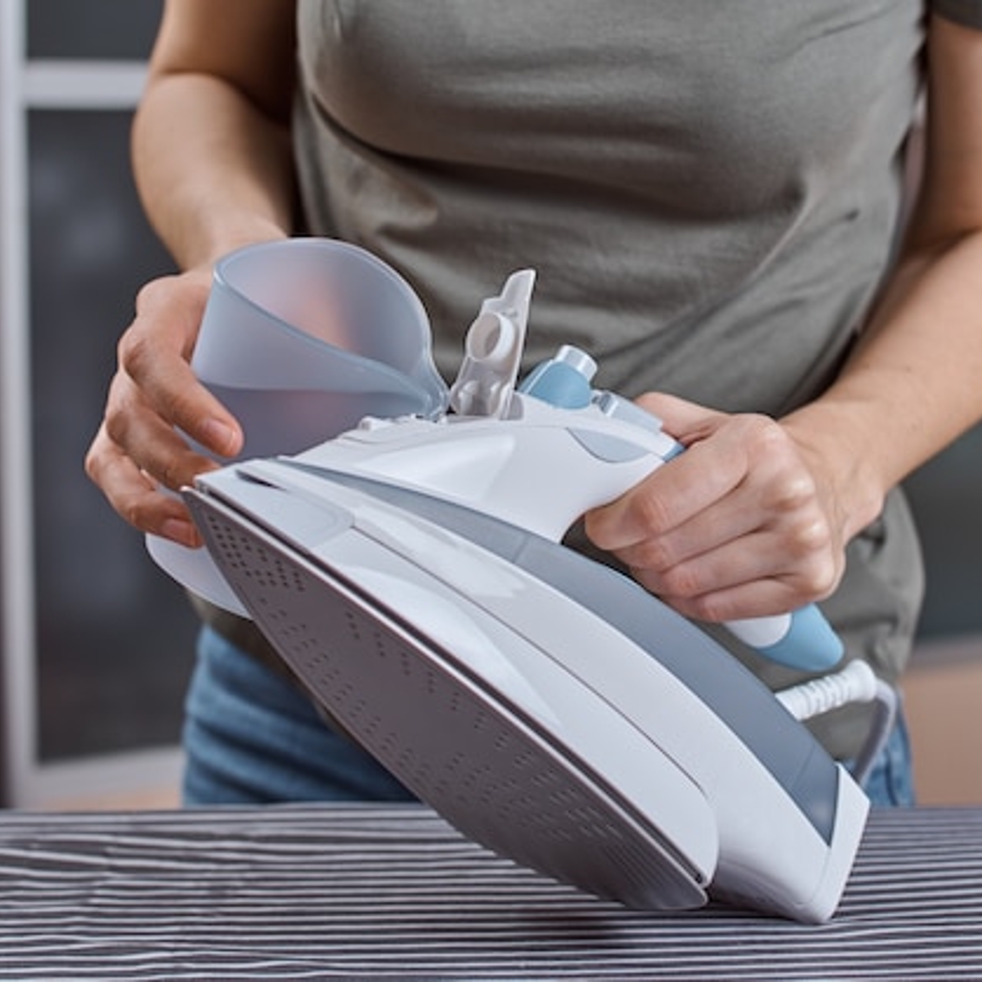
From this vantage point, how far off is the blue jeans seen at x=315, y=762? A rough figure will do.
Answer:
roughly 138 cm
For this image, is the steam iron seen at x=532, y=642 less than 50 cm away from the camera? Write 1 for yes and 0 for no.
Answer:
0
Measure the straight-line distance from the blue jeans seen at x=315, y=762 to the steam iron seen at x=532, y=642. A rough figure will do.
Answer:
roughly 37 cm
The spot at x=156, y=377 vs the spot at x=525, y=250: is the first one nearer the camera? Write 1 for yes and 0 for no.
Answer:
1
